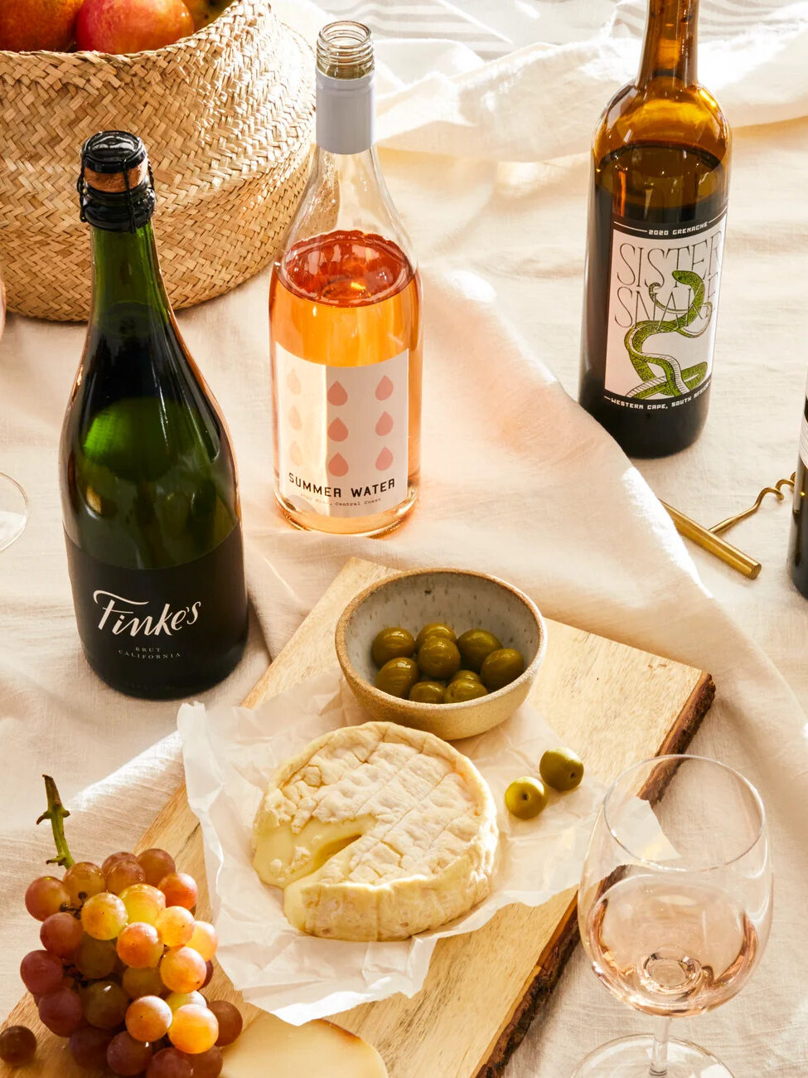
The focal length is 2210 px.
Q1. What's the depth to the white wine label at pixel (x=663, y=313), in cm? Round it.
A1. 121 centimetres.

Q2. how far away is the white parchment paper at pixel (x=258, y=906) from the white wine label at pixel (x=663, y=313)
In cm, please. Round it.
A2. 41 centimetres.

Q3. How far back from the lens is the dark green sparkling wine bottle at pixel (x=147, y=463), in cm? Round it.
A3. 111 centimetres.

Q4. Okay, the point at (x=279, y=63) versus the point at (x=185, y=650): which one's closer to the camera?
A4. The point at (x=185, y=650).

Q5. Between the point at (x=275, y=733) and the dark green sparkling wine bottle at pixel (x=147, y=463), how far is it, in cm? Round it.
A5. 15 centimetres.

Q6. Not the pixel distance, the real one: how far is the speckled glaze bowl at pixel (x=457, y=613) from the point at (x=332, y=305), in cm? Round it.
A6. 18 centimetres.

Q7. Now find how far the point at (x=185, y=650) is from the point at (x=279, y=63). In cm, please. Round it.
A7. 43 centimetres.

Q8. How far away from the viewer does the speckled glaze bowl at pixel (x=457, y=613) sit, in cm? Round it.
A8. 116 centimetres.

